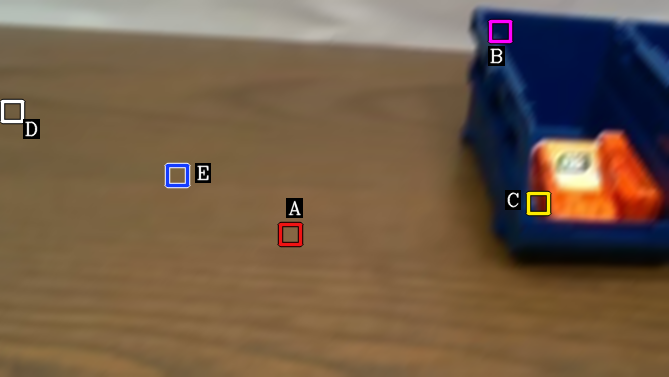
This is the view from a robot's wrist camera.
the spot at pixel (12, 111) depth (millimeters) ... 488
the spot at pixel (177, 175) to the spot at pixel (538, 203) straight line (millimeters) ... 201
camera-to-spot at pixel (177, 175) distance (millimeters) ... 439
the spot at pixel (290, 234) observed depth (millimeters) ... 401
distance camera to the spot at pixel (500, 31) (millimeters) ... 479
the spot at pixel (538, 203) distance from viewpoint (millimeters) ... 404
